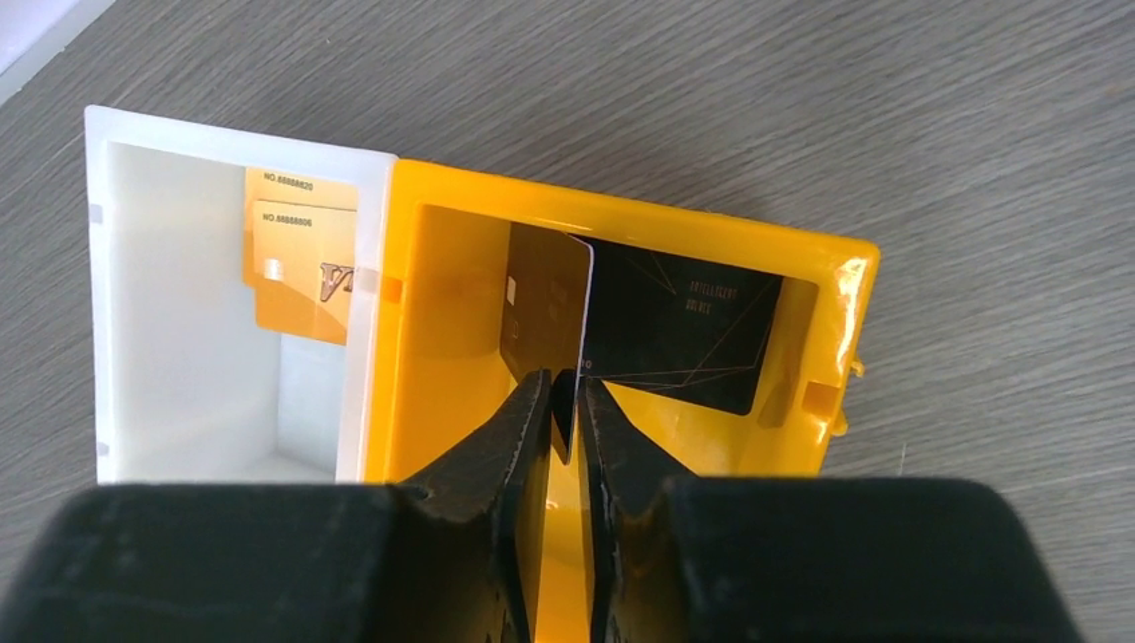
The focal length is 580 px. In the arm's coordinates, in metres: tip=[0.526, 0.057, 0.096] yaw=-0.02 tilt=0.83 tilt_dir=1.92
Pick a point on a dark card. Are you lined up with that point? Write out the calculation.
Dark card: pixel (546, 302)
Going straight down, the gripper lands at: (620, 353)
Offset right in the picture ≈ -0.009 m
Offset up in the picture ≈ 0.021 m
Picture right, in the arm's axes = (cos(yaw), sin(yaw)) = (cos(-0.02), sin(-0.02)) = (1.000, -0.020)
Picture up, in the arm's axes = (-sin(yaw), cos(yaw)) = (0.020, 1.000)
Move = offset right · picture right + offset up · picture up = -0.009 · (1.000, -0.020) + 0.021 · (0.020, 1.000) = (-0.009, 0.021) m
Target = tip + move = (0.526, 0.057) + (-0.009, 0.021) = (0.517, 0.078) m
Distance to move = √((-0.009)² + 0.021²) = 0.023 m
Lined up (within 0.02 m)? 0.023 ≥ 0.02, so no
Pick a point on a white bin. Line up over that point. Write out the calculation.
White bin: pixel (174, 308)
Going straight down, the gripper lands at: (620, 353)
Offset right in the picture ≈ -0.167 m
Offset up in the picture ≈ 0.012 m
Picture right, in the arm's axes = (cos(yaw), sin(yaw)) = (cos(-0.02), sin(-0.02)) = (1.000, -0.020)
Picture up, in the arm's axes = (-sin(yaw), cos(yaw)) = (0.020, 1.000)
Move = offset right · picture right + offset up · picture up = -0.167 · (1.000, -0.020) + 0.012 · (0.020, 1.000) = (-0.167, 0.015) m
Target = tip + move = (0.526, 0.057) + (-0.167, 0.015) = (0.359, 0.072) m
Distance to move = √((-0.167)² + 0.015²) = 0.168 m
Lined up to begin with (within 0.02 m)? 0.168 ≥ 0.02, so no
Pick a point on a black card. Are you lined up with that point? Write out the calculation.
Black card: pixel (689, 328)
Going straight down, the gripper lands at: (620, 353)
Offset right in the picture ≈ 0.024 m
Offset up in the picture ≈ 0.009 m
Picture right, in the arm's axes = (cos(yaw), sin(yaw)) = (cos(-0.02), sin(-0.02)) = (1.000, -0.020)
Picture up, in the arm's axes = (-sin(yaw), cos(yaw)) = (0.020, 1.000)
Move = offset right · picture right + offset up · picture up = 0.024 · (1.000, -0.020) + 0.009 · (0.020, 1.000) = (0.024, 0.009) m
Target = tip + move = (0.526, 0.057) + (0.024, 0.009) = (0.550, 0.066) m
Distance to move = √(0.024² + 0.009²) = 0.026 m
Lined up (within 0.02 m)? 0.026 ≥ 0.02, so no
